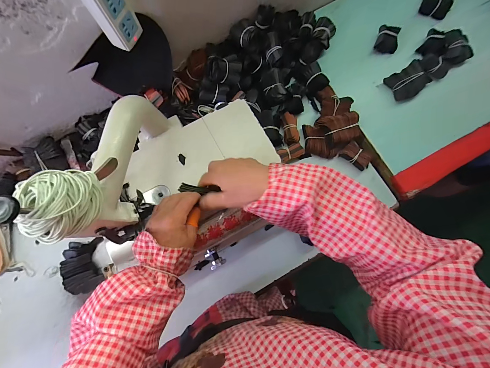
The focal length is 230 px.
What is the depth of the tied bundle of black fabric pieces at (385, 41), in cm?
58.4
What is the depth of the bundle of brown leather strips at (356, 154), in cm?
54.4
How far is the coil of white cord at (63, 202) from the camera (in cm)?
22.8
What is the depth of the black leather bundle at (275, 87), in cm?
53.5
